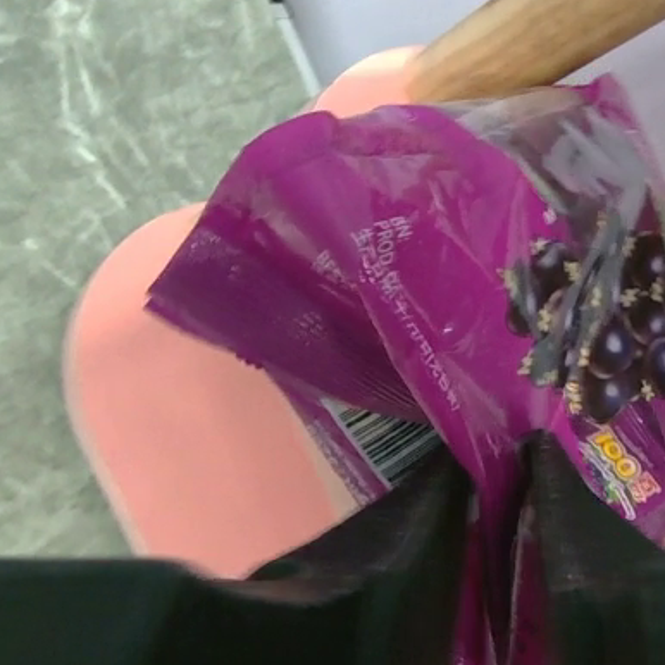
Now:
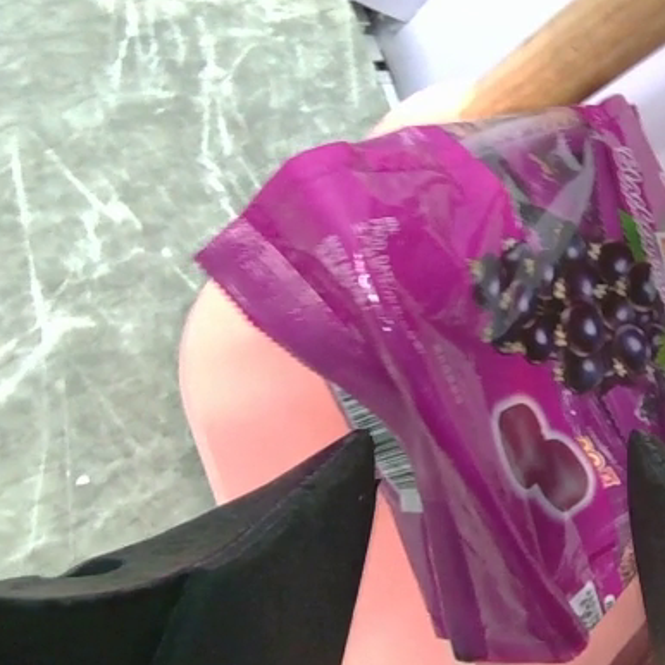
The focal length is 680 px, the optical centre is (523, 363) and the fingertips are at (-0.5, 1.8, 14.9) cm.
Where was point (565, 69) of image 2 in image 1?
[544, 44]
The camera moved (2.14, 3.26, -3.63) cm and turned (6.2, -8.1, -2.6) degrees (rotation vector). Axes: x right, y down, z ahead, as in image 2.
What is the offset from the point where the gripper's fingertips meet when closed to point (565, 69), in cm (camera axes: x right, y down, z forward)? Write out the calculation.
In image 1: (544, 44)
Lens distortion: small
With the camera's turn undone = (544, 44) rotated by (-6.2, 8.1, 2.6) degrees = (651, 129)
Parallax in x = 651 − 565 = 86 px
Pixels from centre = 651 − 523 = 128 px
Depth = (focal length × move right − pixels from centre × move ahead) ÷ parallax = (680 × 2.14 − 128 × (-3.63)) ÷ 86 = (1455.2 − (-464.64)) ÷ 86 = 1919.84 ÷ 86 = 22.3 cm
Right of the camera = (x − centre x) × depth ÷ focal length = (565 − 523) × 22.3 ÷ 680 = 1.4 cm
Down from the camera = (y − centre y) × depth ÷ focal length = (69 − 363) × 22.3 ÷ 680 = -9.6 cm
From the fingertips = (right, down, depth) − fingertips = (1.4, -9.6, 22.3) − (-0.5, 1.8, 14.9) = (1.9, -11.4, 7.4) cm
Would closing now pinch that exact spot? no
